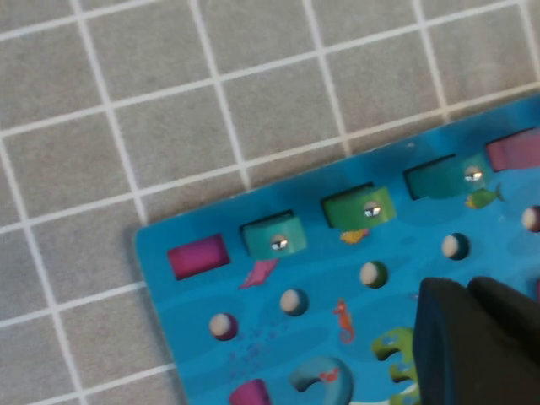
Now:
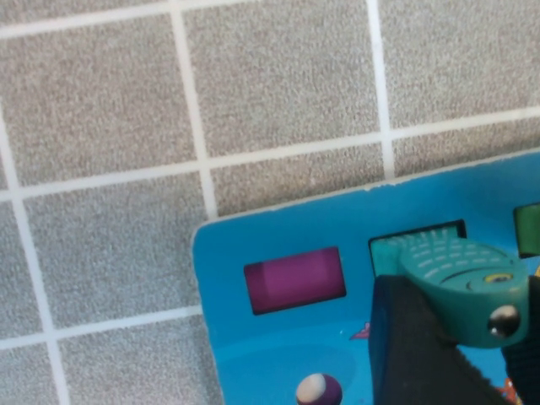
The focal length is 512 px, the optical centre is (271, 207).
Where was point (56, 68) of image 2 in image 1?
[43, 148]
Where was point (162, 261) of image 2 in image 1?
[117, 255]
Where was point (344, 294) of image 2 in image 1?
[229, 262]
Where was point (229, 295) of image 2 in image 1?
[159, 270]
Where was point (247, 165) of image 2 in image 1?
[162, 192]
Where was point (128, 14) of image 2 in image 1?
[83, 113]
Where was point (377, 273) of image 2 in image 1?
[249, 246]
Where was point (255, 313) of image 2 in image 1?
[177, 279]
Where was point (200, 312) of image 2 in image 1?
[145, 285]
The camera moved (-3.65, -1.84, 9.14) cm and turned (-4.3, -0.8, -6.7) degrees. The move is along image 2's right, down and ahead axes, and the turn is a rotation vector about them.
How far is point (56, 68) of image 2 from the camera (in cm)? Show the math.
In image 1: (43, 148)
Lens distortion: small
Corrected for the turn = (43, 148) rotated by (4.3, 0.8, 6.7) degrees = (59, 83)
Parallax in y = 83 - 68 = 15 px
Pixels from centre = 83 - 207 = -124 px
Depth = (focal length * move down - pixels from centre * move ahead) / parallax = (512 * (-1.84) - (-124) * 9.14) / 15 = (-942.08 - (-1133.36)) / 15 = 191.28 / 15 = 12.8 cm
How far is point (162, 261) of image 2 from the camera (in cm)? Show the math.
In image 1: (117, 255)
Lens distortion: small
Corrected for the turn = (117, 255) rotated by (4.3, 0.8, 6.7) degrees = (123, 199)
Parallax in y = 199 - 261 = -62 px
Pixels from centre = 199 - 207 = -8 px
Depth = (focal length * move down - pixels from centre * move ahead) / parallax = (512 * (-1.84) - (-8) * 9.14) / (-62) = (-942.08 - (-73.12)) / (-62) = -868.96 / (-62) = 14.0 cm
